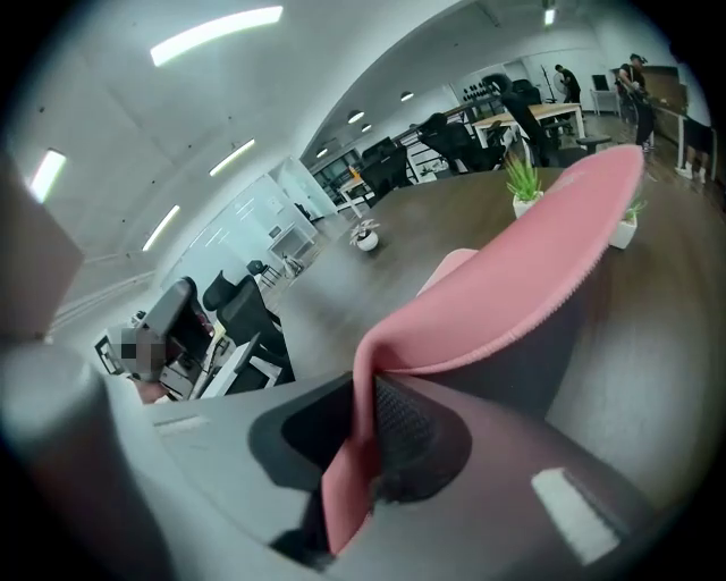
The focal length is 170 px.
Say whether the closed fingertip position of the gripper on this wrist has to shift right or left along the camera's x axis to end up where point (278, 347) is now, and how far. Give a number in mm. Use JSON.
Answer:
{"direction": "left", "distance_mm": 566}

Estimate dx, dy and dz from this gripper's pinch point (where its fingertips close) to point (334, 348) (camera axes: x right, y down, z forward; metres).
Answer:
(-0.058, 0.070, 0.214)

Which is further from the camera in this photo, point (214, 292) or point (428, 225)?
point (214, 292)

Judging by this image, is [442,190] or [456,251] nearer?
[456,251]

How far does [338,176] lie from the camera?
4994 millimetres

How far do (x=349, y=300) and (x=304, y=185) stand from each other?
5715 mm

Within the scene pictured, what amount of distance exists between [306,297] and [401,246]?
0.340 meters

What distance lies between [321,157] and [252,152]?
215.4 centimetres

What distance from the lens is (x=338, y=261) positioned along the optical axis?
1.933ft

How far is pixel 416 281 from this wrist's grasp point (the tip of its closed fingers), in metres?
0.239

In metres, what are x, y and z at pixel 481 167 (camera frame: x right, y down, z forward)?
(1.033, -1.078, 1.174)

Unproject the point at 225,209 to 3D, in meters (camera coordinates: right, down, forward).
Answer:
(-3.602, -1.966, 3.358)

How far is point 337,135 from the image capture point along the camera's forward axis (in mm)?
4266

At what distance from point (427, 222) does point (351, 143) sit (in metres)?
6.268

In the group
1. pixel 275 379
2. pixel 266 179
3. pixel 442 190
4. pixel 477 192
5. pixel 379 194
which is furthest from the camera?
pixel 266 179

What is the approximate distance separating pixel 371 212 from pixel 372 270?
0.457 metres

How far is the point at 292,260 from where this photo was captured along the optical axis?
3.188 metres

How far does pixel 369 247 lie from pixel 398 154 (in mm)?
1386

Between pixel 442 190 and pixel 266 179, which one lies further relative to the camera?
pixel 266 179

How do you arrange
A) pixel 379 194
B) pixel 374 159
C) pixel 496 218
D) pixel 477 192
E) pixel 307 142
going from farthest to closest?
1. pixel 307 142
2. pixel 379 194
3. pixel 374 159
4. pixel 477 192
5. pixel 496 218

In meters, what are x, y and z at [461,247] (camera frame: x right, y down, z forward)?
(0.182, -0.075, 0.301)

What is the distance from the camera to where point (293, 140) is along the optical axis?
3.343 meters

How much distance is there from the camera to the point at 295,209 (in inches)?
173.26

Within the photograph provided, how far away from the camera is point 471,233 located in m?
0.309

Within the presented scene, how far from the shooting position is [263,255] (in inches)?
162.61

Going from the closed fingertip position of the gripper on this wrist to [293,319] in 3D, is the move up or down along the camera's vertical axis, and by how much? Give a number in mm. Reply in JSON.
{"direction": "down", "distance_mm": 49}

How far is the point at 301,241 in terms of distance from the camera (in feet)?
14.015
